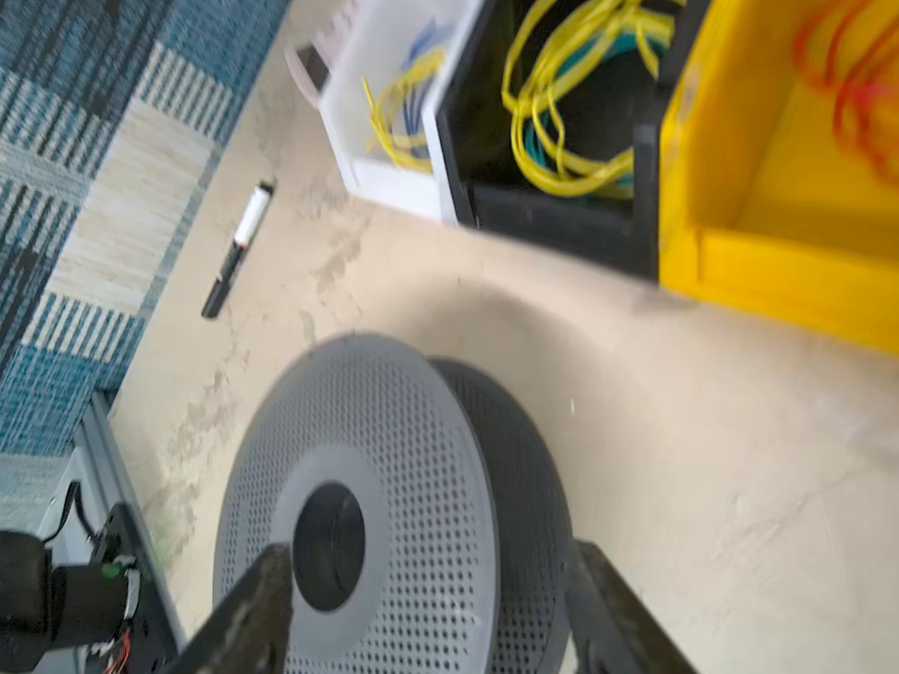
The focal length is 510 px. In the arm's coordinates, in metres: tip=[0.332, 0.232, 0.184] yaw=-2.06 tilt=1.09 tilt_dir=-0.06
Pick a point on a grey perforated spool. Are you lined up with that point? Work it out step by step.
Grey perforated spool: at (379, 508)
Spot straight below the gripper: (671, 566)
Error right in the image ≈ -0.105 m
Error up in the image ≈ 0.023 m
Image right, in the arm's axes = (cos(yaw), sin(yaw)) = (cos(-2.06), sin(-2.06)) = (-0.470, -0.883)
Image up, in the arm's axes = (-sin(yaw), cos(yaw)) = (0.883, -0.470)
Move = error right * image right + error up * image up = -0.105 * (-0.470, -0.883) + 0.023 * (0.883, -0.470) = (0.070, 0.082) m
Goal = tip + move = (0.332, 0.232) + (0.070, 0.082) = (0.402, 0.314) m
Length of the move = sqrt(0.070^2 + 0.082^2) = 0.108 m
Lined up (within 0.02 m)? 0.108 >= 0.02, so no
